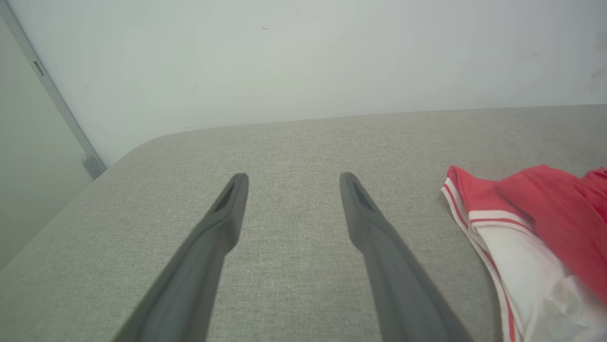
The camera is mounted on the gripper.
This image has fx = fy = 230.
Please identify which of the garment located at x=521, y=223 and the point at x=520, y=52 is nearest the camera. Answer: Looking at the garment located at x=521, y=223 and the point at x=520, y=52, the camera sits closer to the garment located at x=521, y=223.
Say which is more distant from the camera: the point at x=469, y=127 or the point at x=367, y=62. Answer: As for the point at x=469, y=127 and the point at x=367, y=62, the farther away is the point at x=367, y=62.
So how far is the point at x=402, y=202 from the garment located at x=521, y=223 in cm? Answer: The distance from the point at x=402, y=202 to the garment located at x=521, y=223 is 9.7 cm.
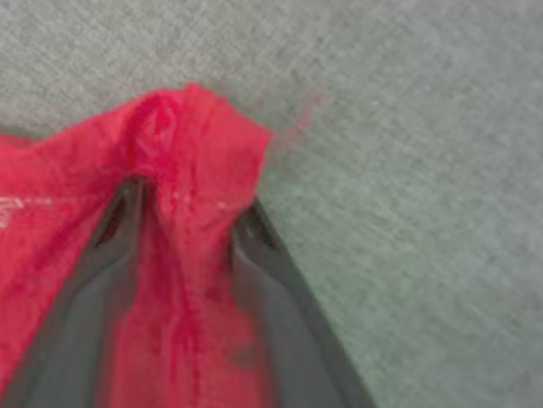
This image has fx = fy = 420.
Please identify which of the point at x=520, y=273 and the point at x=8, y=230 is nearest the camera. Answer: Looking at the point at x=520, y=273 and the point at x=8, y=230, the camera sits closer to the point at x=8, y=230.
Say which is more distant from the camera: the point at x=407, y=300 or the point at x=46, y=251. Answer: As for the point at x=407, y=300 and the point at x=46, y=251, the farther away is the point at x=407, y=300.
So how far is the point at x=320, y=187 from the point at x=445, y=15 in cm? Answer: The distance from the point at x=320, y=187 to the point at x=445, y=15 is 4.8 cm.
